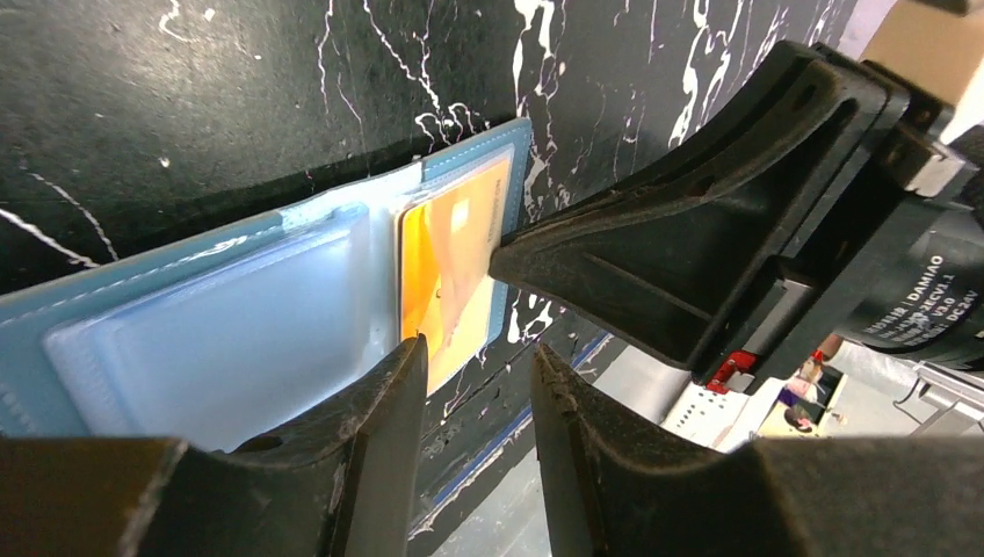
Q1. A horizontal line sweeps down the photo from the top edge. Which of the orange credit card at (453, 225) or the wallet does it touch first?
(A) the wallet (B) the orange credit card
A1. (B) the orange credit card

Q2. Suppose a camera move to centre the wallet is too small. Which side of centre will the wallet still be on, left or right?
(A) left (B) right
A2. (A) left

Q3. In image pixel coordinates, with x growing rightward, does the orange credit card at (453, 225) have a smaller x value than the wallet?
(A) yes (B) no
A3. (B) no

